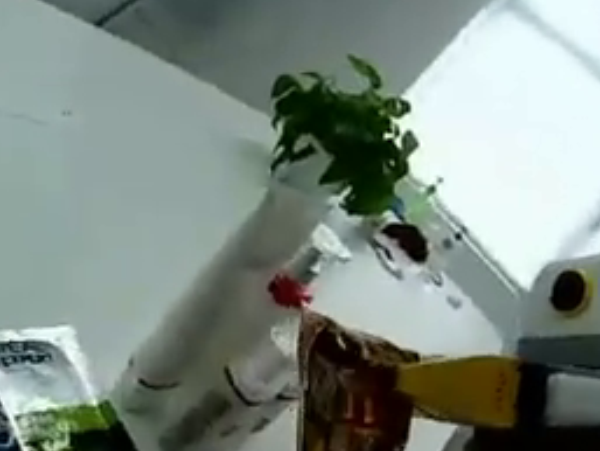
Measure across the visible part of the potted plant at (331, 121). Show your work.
Real size: about 35.6 cm
Edge pixels: (273, 88), (407, 165)
Apparent size = sqrt((407 - 273)^2 + (165 - 88)^2) = 155 px
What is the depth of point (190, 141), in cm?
89.9
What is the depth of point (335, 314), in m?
0.745
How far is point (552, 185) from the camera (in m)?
2.233
